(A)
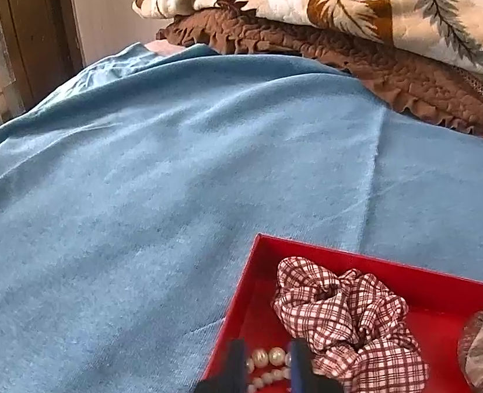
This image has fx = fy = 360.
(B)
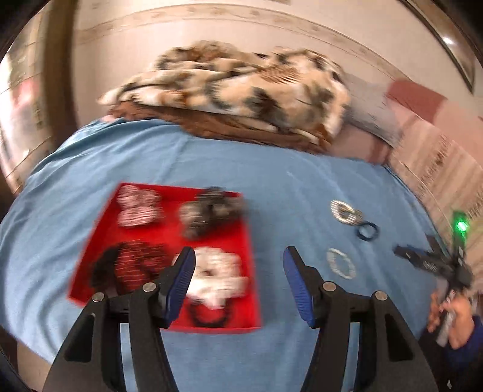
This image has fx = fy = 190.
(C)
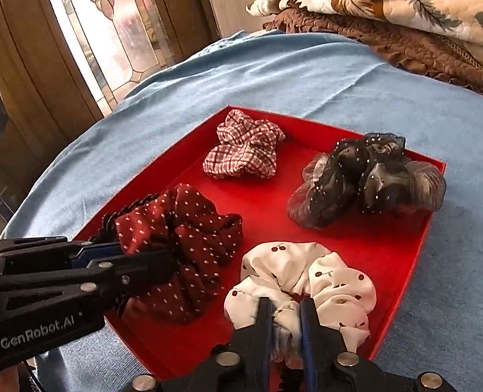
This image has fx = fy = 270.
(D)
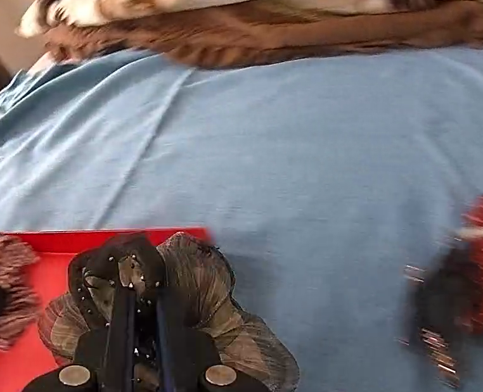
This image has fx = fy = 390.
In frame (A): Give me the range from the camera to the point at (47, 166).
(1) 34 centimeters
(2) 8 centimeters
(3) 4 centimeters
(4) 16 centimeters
1
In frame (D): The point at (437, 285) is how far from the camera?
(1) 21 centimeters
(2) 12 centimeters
1
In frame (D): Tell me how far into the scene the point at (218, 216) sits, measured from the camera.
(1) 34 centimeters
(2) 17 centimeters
1
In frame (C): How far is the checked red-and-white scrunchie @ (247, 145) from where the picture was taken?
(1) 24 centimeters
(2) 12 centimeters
1
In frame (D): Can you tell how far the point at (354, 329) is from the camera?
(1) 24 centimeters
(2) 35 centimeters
1
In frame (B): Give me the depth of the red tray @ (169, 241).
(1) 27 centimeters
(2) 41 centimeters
1
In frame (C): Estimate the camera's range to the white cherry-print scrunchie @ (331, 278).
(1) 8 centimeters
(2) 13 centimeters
2
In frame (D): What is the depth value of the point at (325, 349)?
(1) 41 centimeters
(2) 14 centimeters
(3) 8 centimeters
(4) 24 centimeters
4
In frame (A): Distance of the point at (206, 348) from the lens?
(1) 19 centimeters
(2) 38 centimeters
1
